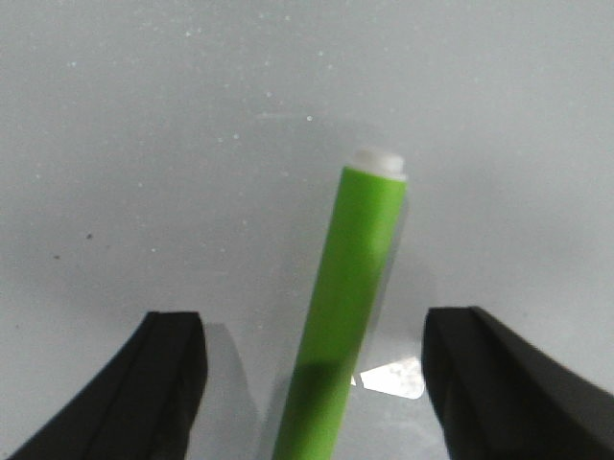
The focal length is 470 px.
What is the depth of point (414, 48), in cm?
11.2
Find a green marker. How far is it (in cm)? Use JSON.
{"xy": [374, 181], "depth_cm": 10.0}
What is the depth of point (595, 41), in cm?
11.0
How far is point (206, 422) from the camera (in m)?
0.130
